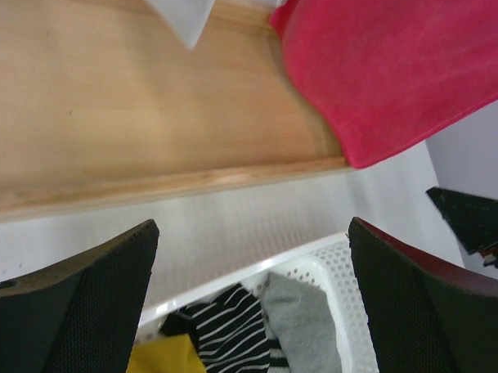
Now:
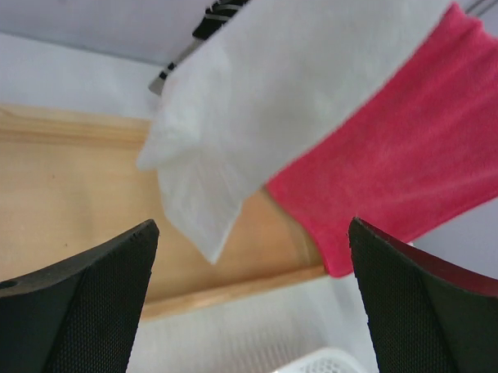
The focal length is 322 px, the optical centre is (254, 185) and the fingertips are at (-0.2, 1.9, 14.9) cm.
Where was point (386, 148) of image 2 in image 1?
[439, 10]
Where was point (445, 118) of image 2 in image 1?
out of view
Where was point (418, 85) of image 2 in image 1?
out of view
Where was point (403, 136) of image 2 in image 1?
out of view
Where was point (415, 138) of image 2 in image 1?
out of view
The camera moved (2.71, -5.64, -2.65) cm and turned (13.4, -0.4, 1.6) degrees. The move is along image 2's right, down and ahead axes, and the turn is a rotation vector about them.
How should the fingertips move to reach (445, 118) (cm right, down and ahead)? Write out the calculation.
In image 1: out of view, so can't triangulate
Estimated depth ≈ 31.7 cm
Right of the camera ≈ 19.1 cm
Down from the camera ≈ -6.7 cm
Offset = (right, down, depth) - fingertips = (19.1, -6.7, 31.7) - (-0.2, 1.9, 14.9) = (19.3, -8.6, 16.8) cm
Between the fingers? no
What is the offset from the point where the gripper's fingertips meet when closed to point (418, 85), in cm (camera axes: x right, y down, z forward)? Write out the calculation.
In image 1: out of view, so can't triangulate
Estimated depth ≈ 31.9 cm
Right of the camera ≈ 16.5 cm
Down from the camera ≈ -10.1 cm
Offset = (right, down, depth) - fingertips = (16.5, -10.1, 31.9) - (-0.2, 1.9, 14.9) = (16.7, -12.0, 17.0) cm
Between the fingers? no
